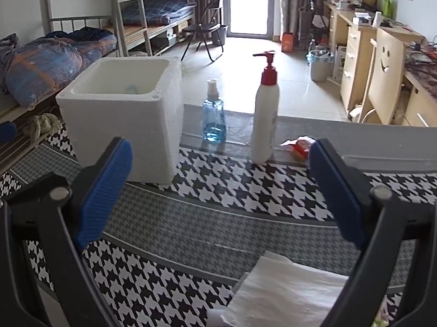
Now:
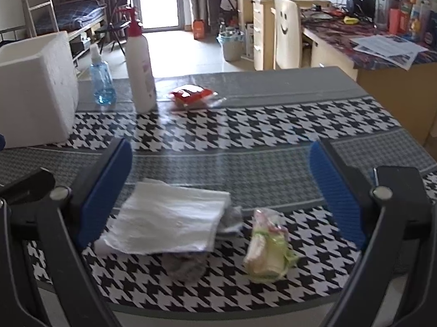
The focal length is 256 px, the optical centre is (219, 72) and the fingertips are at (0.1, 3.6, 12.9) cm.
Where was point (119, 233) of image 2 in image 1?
[238, 311]
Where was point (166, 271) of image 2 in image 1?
out of view
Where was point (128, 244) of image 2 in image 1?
[247, 322]
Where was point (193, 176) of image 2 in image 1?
[312, 250]
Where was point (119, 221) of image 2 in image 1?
[239, 299]
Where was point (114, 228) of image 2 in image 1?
[233, 305]
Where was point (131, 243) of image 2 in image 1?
[250, 322]
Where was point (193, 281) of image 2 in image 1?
out of view
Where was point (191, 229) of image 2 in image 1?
[317, 317]
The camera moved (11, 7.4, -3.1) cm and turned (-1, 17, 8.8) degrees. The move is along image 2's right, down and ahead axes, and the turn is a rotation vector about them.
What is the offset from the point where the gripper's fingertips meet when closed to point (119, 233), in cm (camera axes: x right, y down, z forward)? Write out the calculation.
In image 1: (238, 311)
Lens distortion: too large to triangulate
Depth ≈ 21.6 cm
Right of the camera ≈ -10.7 cm
Down from the camera ≈ 17.2 cm
Offset = (right, down, depth) - fingertips = (-10.7, 17.2, 21.6) - (0.1, 3.6, 12.9) = (-10.8, 13.6, 8.7) cm
If I closed now, would that point be between the fingertips? no
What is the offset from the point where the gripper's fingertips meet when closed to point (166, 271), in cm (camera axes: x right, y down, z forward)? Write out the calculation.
In image 1: out of view, so can't triangulate
Depth ≈ 18.3 cm
Right of the camera ≈ -5.0 cm
Down from the camera ≈ 18.9 cm
Offset = (right, down, depth) - fingertips = (-5.0, 18.9, 18.3) - (0.1, 3.6, 12.9) = (-5.1, 15.3, 5.4) cm
If I closed now, would that point be between the fingertips? no
